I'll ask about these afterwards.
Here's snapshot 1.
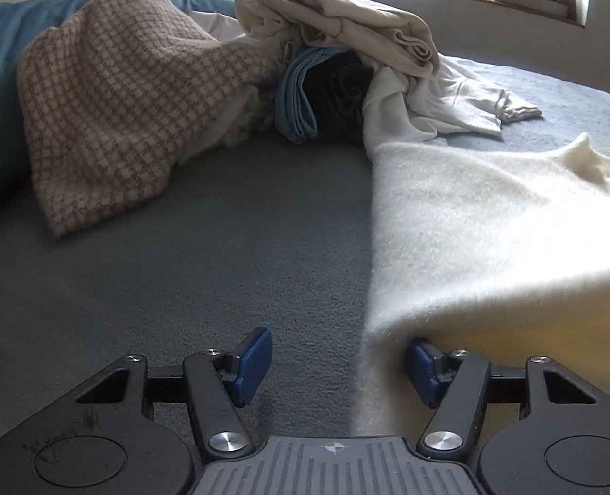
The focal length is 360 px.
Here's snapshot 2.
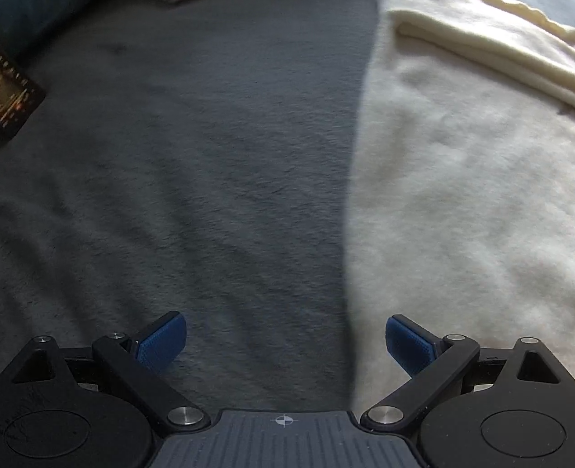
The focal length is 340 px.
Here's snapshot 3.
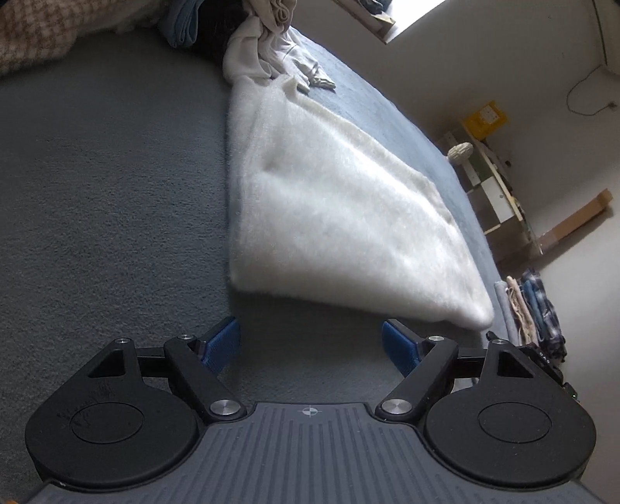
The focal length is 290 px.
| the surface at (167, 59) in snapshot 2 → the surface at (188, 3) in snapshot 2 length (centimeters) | 14.0 |
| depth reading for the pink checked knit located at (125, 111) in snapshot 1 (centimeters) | 30.4 |
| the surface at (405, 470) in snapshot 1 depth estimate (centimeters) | 5.4 |
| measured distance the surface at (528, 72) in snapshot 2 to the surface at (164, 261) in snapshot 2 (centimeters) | 38.1 |
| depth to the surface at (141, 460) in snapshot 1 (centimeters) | 5.4 |
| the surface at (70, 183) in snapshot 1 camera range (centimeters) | 28.7 |
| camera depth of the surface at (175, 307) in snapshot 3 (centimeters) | 14.7 |
